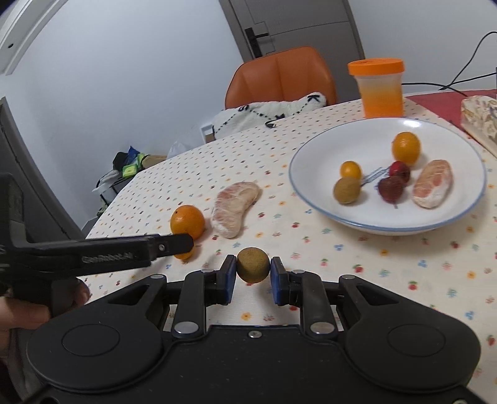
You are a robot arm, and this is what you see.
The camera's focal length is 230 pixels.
[request] To make the small orange fruit at x=406, y=145 bump the kiwi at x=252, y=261 by a sideways shove, should the shove go leftward or rightward, as the camera sees it?
[reply] Leftward
[request] If x runs from the photo's left edge rightward, is the peeled pink segment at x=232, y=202's x minus the small orange fruit at x=406, y=145's x negative?
[reply] Yes
